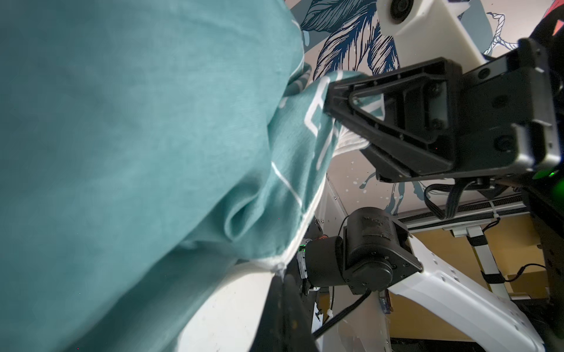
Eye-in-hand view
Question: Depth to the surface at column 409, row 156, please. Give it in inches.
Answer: 4.7 inches

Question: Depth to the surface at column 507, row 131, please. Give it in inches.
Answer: 3.8 inches

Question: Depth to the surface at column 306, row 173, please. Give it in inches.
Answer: 4.4 inches

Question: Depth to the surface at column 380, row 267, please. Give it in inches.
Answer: 8.7 inches

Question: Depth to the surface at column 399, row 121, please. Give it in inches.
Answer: 5.4 inches

